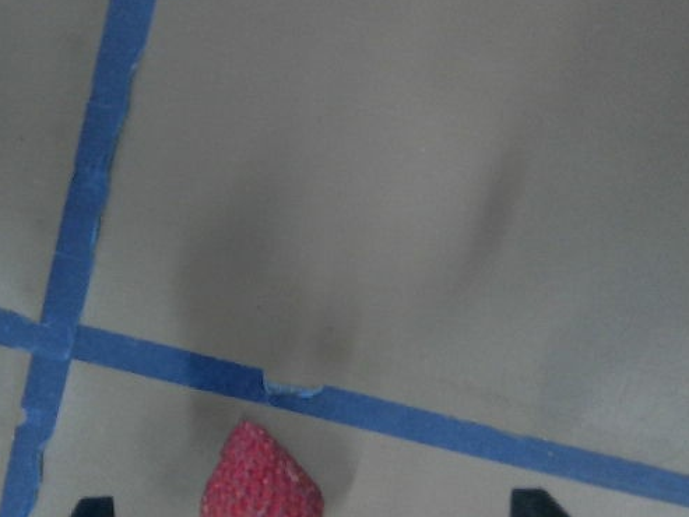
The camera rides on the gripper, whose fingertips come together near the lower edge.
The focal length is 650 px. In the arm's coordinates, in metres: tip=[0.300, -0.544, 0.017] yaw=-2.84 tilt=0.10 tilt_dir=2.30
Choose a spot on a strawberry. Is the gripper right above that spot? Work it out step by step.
Strawberry: pixel (262, 502)
Going straight down, the gripper lands at: (308, 508)
Offset right in the picture ≈ -0.012 m
Offset up in the picture ≈ 0.007 m
Picture right, in the arm's axes = (cos(yaw), sin(yaw)) = (cos(-2.84), sin(-2.84)) = (-0.955, -0.297)
Picture up, in the arm's axes = (-sin(yaw), cos(yaw)) = (0.297, -0.955)
Move = offset right * picture right + offset up * picture up = -0.012 * (-0.955, -0.297) + 0.007 * (0.297, -0.955) = (0.014, -0.003) m
Target = tip + move = (0.300, -0.544) + (0.014, -0.003) = (0.314, -0.547) m
Distance to move = sqrt(0.014^2 + (-0.003)^2) = 0.014 m
Lined up (within 0.02 m)? 0.014 < 0.02, so yes
